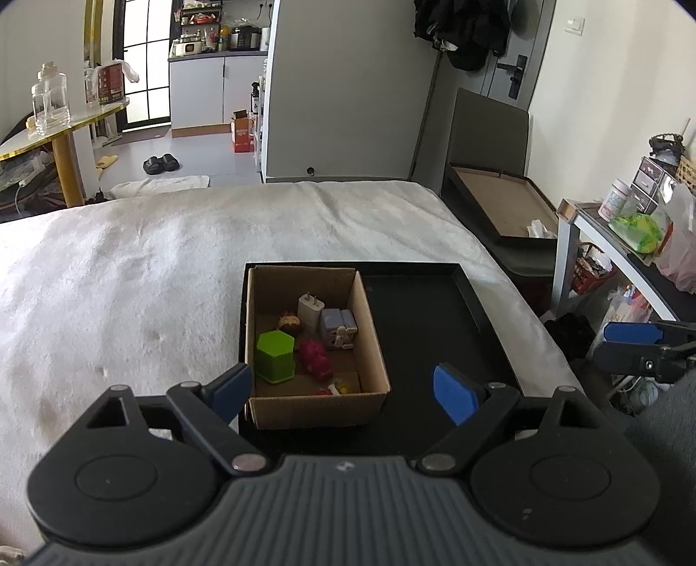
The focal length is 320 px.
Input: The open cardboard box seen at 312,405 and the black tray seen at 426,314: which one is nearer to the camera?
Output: The open cardboard box
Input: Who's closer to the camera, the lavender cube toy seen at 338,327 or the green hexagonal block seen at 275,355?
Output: The green hexagonal block
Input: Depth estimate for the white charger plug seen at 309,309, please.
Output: 0.442 m
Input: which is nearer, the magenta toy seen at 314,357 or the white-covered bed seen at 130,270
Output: The magenta toy
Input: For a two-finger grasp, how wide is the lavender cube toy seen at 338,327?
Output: 0.052 m
